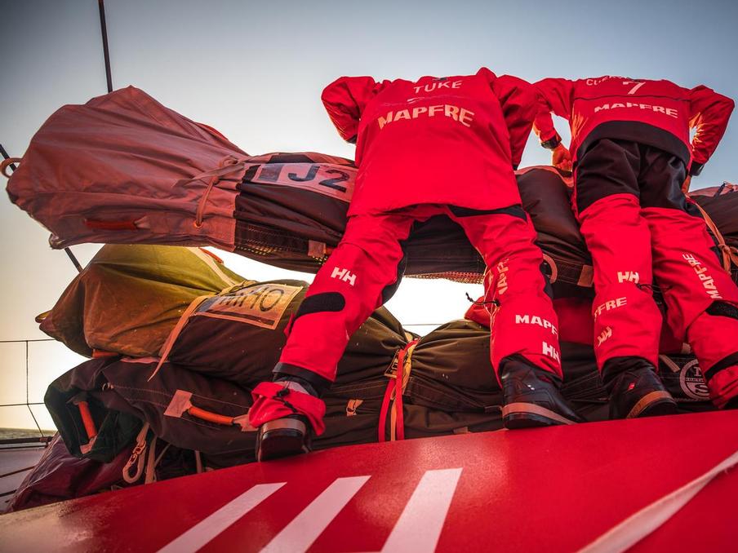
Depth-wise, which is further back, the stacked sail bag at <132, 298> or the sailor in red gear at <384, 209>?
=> Probably the stacked sail bag.
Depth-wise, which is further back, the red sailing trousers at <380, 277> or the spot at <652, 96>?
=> Probably the spot at <652, 96>.
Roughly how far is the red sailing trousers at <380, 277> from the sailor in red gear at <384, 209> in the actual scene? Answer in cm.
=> About 24.3 cm apart.
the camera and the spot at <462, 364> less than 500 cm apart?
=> yes
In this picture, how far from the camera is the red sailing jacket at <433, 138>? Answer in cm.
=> The camera is 197.2 cm from the red sailing jacket at <433, 138>.
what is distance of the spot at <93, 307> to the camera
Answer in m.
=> The camera is 2.156 m from the spot at <93, 307>.
